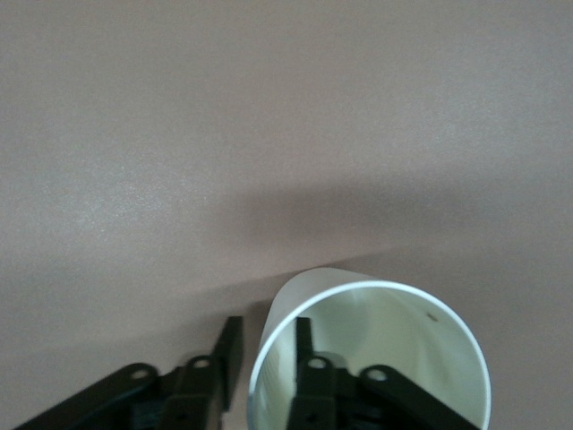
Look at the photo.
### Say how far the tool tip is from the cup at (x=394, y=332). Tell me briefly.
The gap is 6.6 cm.

